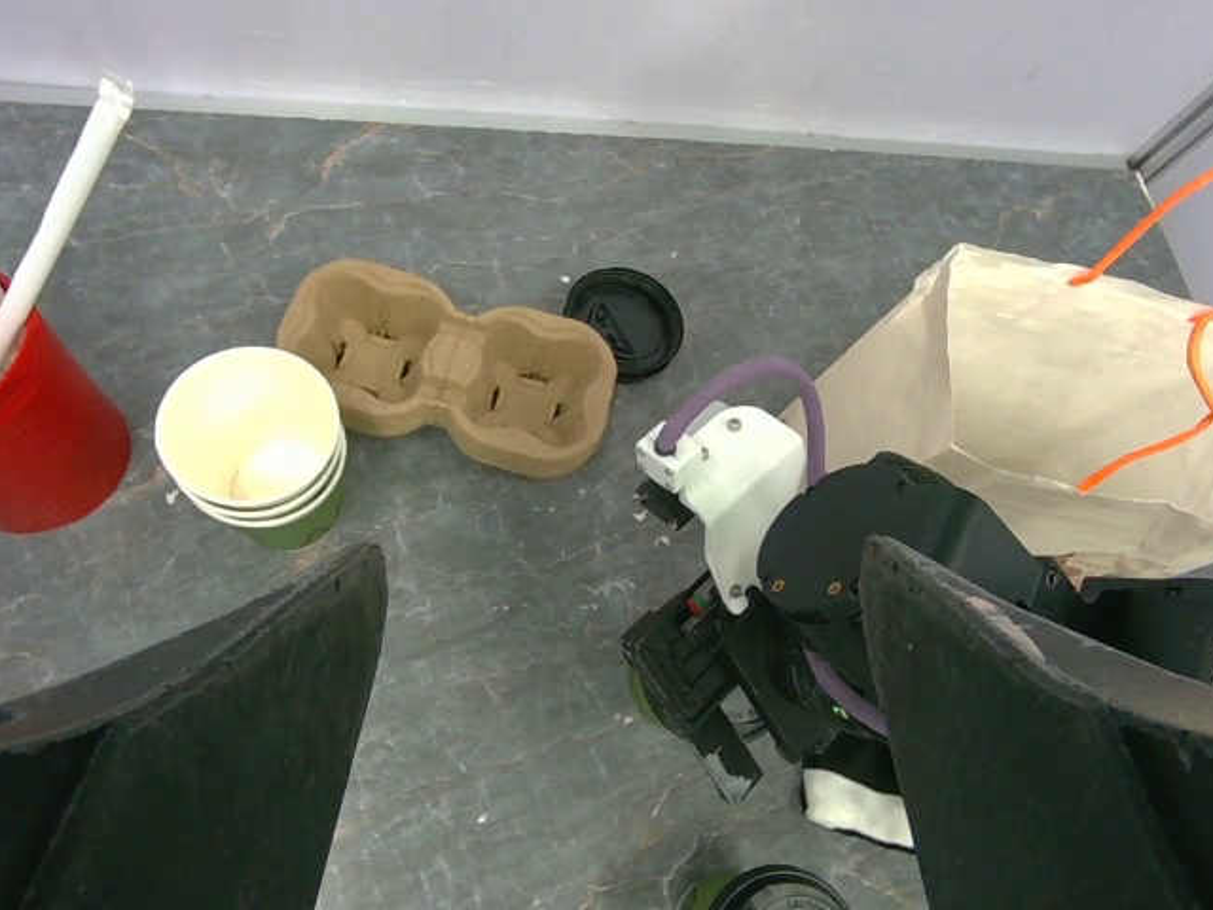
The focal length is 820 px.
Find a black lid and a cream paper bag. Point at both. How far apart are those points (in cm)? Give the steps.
Black lid: pixel (620, 302), depth ~ 64.2 cm
Cream paper bag: pixel (1011, 380), depth ~ 51.4 cm
Difference across the image ~ 25.8 cm
Depth difference = 64.2 - 51.4 = 12.8 cm
Straight-line distance = sqrt(difference across the image**2 + depth difference**2) = sqrt(25.8**2 + 12.8**2) = 28.8 cm
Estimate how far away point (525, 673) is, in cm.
54.3
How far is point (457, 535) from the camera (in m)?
0.57
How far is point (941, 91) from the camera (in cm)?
76.3
